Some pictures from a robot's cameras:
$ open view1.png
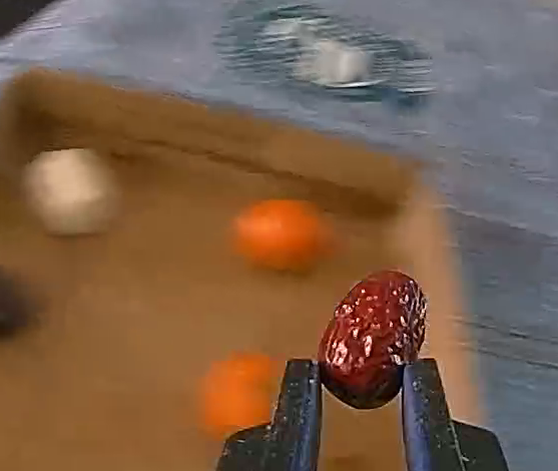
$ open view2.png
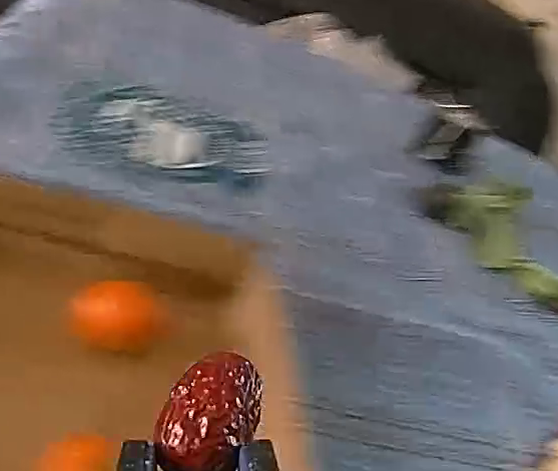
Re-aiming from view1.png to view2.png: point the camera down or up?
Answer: Up.
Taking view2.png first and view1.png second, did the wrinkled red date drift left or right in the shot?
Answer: Right.
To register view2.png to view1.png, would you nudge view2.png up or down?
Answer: Up.
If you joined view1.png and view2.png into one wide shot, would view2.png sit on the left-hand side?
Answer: No.
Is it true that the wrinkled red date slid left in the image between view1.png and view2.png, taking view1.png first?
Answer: Yes.
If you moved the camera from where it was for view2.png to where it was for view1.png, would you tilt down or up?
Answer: Down.
